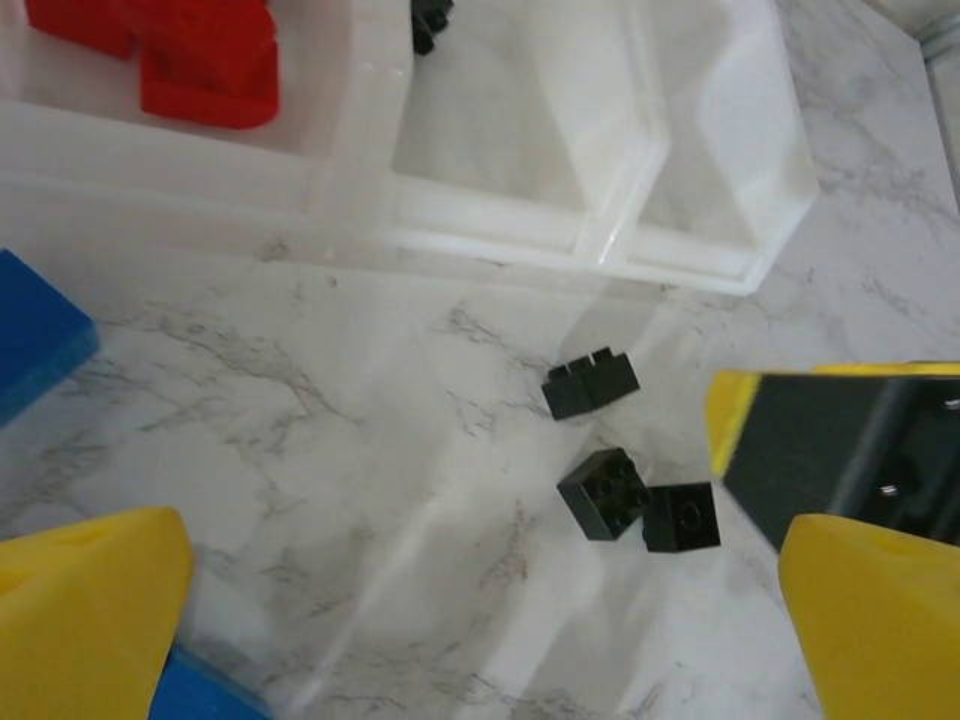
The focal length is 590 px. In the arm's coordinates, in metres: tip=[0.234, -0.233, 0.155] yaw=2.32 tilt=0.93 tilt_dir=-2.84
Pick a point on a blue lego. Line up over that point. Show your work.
Blue lego: pixel (48, 338)
Spot straight below the gripper: (285, 534)
Gap right in the image ~ -0.080 m
Gap up in the image ~ 0.053 m
Image right, in the arm's axes = (cos(yaw), sin(yaw)) = (cos(2.32), sin(2.32)) = (-0.681, 0.732)
Image up, in the arm's axes = (-sin(yaw), cos(yaw)) = (-0.732, -0.681)
Move = gap right * image right + gap up * image up = -0.080 * (-0.681, 0.732) + 0.053 * (-0.732, -0.681) = (0.016, -0.095) m
Target = tip + move = (0.234, -0.233) + (0.016, -0.095) = (0.250, -0.328) m
Distance to move = sqrt(0.016**2 + (-0.095)**2) = 0.096 m
Lined up already (within 0.02 m)? 0.096 >= 0.02, so no
